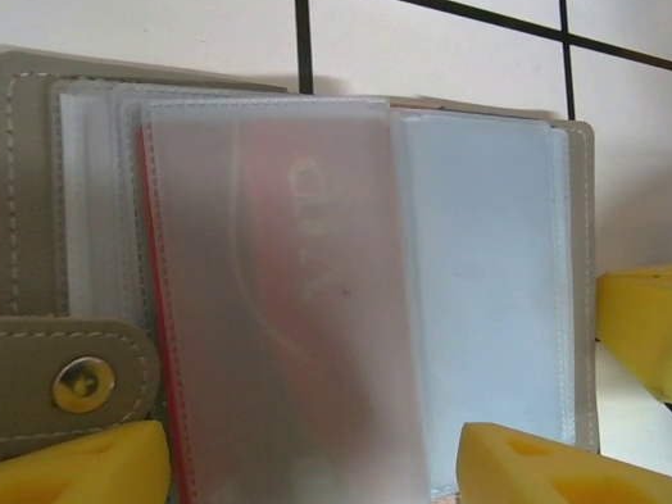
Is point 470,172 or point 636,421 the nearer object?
point 470,172

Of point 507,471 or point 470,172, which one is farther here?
point 470,172

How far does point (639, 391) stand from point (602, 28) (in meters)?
0.13

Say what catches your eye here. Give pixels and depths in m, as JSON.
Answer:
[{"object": "red credit card", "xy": [269, 309], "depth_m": 0.098}, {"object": "frosted plastic sleeve", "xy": [282, 142], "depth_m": 0.101}]

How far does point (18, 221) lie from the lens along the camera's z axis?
87 millimetres

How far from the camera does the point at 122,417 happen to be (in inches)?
3.17

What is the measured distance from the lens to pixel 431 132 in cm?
12.8

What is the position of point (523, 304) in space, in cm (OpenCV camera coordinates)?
(5.1, 1.4, 14.1)

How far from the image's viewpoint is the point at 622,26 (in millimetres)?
191

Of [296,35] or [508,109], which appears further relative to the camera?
[508,109]

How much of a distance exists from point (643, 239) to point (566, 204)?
0.06 metres

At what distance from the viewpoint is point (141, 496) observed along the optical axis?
0.08 metres

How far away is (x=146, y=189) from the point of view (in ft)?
0.29

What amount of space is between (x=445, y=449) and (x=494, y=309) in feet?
0.12

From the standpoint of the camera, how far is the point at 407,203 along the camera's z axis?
0.12 m

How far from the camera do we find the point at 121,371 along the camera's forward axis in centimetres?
8.0

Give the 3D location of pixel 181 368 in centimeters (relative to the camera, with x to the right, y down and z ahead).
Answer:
(-2.8, 2.1, 8.8)
